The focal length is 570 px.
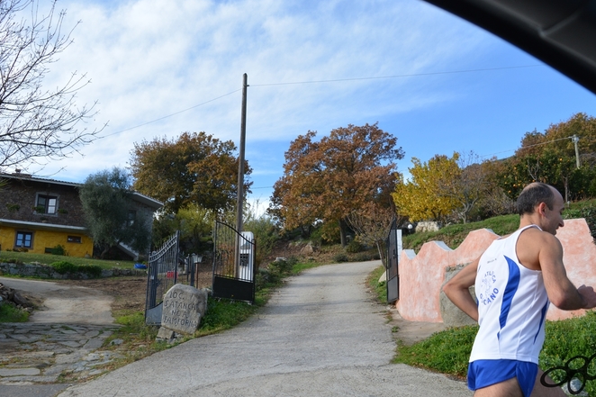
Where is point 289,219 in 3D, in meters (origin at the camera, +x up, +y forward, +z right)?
(-1.30, 35.57, -0.54)

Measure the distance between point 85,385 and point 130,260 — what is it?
2861 cm

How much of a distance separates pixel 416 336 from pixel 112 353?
4959mm

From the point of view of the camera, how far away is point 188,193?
135ft

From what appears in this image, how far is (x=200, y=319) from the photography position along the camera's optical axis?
10.8 metres

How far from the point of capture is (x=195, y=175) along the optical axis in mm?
41232

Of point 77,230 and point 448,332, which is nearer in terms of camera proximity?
point 448,332

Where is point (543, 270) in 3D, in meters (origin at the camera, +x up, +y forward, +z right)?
(-0.34, 2.68, 1.16)

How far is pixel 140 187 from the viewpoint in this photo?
4119 centimetres

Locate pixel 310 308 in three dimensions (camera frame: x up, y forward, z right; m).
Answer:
(-2.62, 13.51, 0.29)

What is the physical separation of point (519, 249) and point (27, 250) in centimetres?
3496

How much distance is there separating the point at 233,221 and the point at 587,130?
14226 mm

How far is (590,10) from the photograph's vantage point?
1.10m

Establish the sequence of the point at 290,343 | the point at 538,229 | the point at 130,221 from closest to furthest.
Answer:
1. the point at 538,229
2. the point at 290,343
3. the point at 130,221

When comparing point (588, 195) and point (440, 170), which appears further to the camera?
point (440, 170)

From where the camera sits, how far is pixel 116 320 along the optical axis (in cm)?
1338

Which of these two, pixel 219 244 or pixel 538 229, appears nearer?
pixel 538 229

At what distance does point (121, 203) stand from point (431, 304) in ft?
84.6

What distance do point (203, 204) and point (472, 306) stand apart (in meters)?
37.8

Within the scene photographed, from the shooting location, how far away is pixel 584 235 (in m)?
8.10

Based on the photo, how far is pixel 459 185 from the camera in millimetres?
24520

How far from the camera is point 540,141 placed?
29445 mm

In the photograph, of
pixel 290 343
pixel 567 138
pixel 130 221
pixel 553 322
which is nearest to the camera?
pixel 553 322
